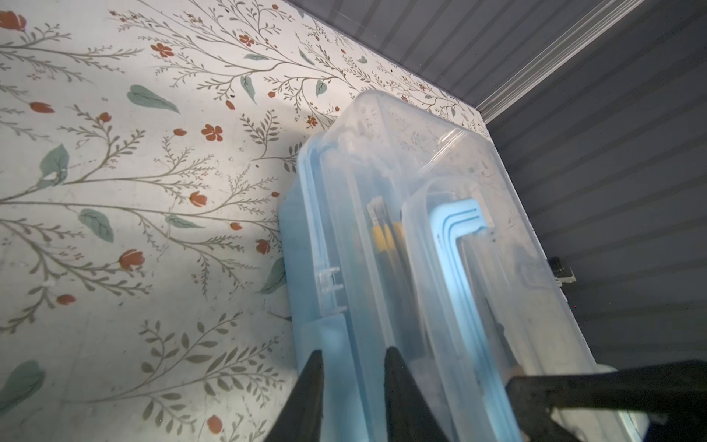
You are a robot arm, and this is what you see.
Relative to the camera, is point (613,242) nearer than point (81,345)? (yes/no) No.
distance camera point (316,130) Approx. 280 millimetres.
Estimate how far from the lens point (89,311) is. Approx. 131 millimetres.
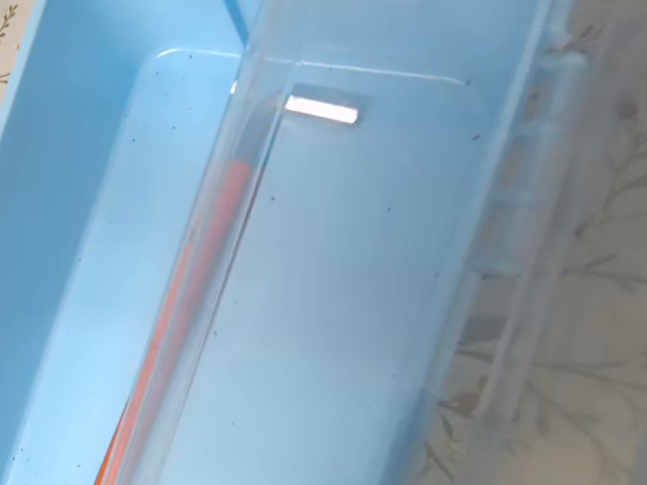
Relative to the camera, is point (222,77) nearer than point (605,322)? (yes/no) No.
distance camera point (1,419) Approx. 214 millimetres.
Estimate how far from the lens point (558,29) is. Approx. 169 millimetres.
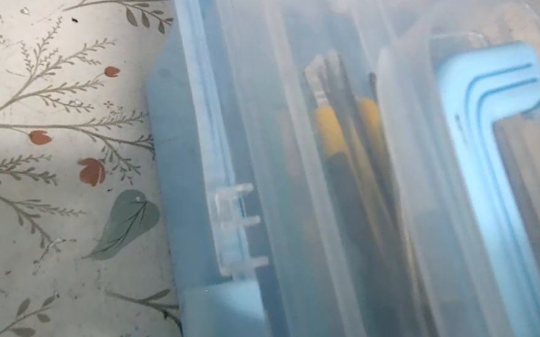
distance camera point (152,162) Approx. 186 millimetres.
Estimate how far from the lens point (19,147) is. Approx. 158 millimetres.
